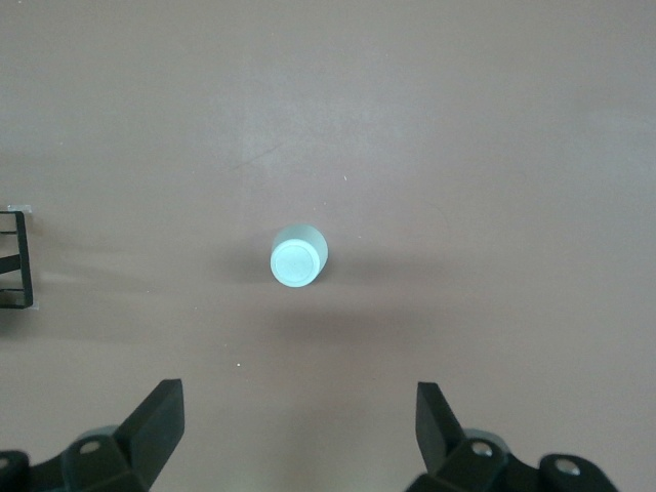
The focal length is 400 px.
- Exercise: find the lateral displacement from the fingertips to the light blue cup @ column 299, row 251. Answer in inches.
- 0.8 in left
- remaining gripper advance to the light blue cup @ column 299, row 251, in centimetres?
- 28.8 cm
